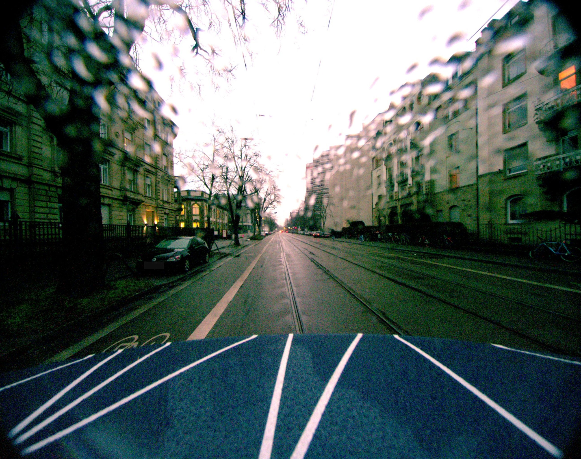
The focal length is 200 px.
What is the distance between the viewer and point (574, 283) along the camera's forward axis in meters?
6.06

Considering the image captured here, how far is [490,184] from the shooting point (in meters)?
16.5

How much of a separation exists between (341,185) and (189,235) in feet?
178

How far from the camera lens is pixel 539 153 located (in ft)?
43.6

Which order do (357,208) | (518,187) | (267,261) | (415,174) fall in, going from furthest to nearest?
(357,208) > (415,174) > (518,187) > (267,261)

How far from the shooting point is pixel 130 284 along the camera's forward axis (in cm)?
690

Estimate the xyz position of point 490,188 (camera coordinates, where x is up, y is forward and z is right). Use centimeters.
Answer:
(351, 1654, 1611)

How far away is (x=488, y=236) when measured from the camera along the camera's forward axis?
54.6 ft

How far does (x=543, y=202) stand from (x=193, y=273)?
834 inches

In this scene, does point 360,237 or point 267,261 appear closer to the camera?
point 267,261

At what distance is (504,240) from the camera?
51.9 feet

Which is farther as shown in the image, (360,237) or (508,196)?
(360,237)

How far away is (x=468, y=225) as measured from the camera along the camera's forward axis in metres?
18.7

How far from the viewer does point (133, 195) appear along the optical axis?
20233mm

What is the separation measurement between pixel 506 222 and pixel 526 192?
98.7 inches

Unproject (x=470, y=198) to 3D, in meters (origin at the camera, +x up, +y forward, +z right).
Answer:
(3.03, 18.42, 16.17)

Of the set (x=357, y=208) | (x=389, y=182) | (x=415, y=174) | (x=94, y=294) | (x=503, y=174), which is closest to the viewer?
(x=94, y=294)

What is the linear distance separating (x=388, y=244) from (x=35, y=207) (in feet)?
86.0

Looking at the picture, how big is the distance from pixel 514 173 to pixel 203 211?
42866mm

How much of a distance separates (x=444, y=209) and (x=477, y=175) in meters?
4.47

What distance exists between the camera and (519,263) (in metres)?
8.72

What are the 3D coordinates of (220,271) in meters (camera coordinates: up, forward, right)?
(-1.77, 9.21, -3.20)

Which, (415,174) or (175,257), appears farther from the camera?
(415,174)
